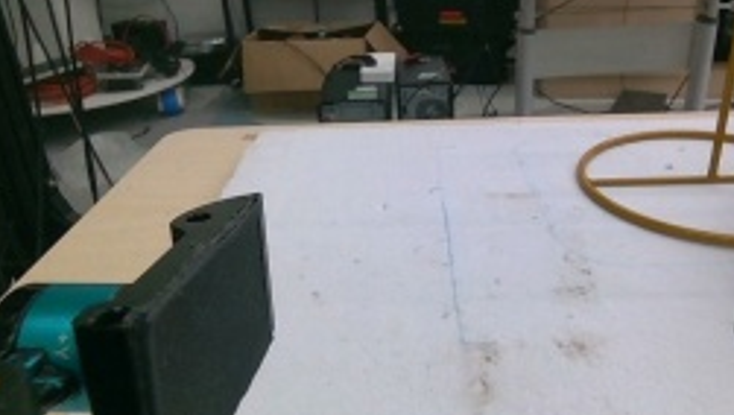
Pixel 48,173 — depth? No need to be exact.
1.2 m.
Pixel 527,92 — depth? No need to be exact.
2.0 m.
Pixel 402,1 — depth? No need to be exact.
2.8 m.
Pixel 633,153 — depth? No need to be exact.
0.4 m.
Pixel 273,112 — depth? No need to be exact.
2.8 m.
Pixel 483,83 — depth? No need to be exact.
2.9 m.
